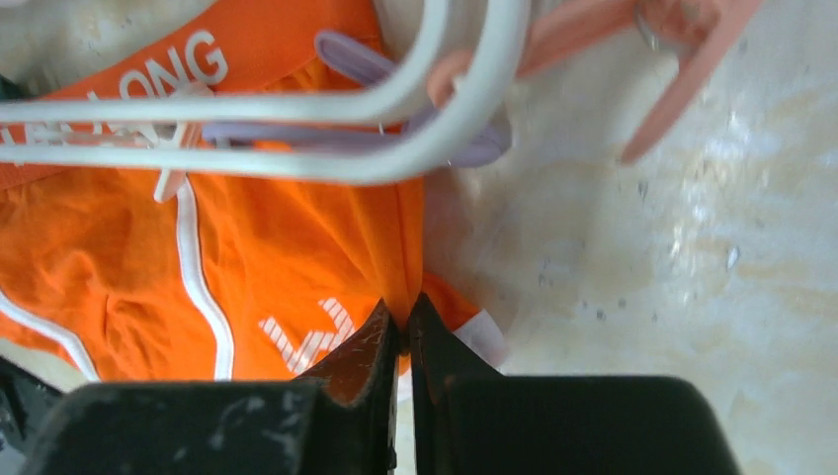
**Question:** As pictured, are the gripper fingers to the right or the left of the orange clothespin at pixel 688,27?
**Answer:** left

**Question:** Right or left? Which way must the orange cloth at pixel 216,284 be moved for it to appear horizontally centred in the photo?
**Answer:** right

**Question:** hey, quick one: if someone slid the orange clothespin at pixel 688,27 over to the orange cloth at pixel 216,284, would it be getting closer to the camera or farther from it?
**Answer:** farther

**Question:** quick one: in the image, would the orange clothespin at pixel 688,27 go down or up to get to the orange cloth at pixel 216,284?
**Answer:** down

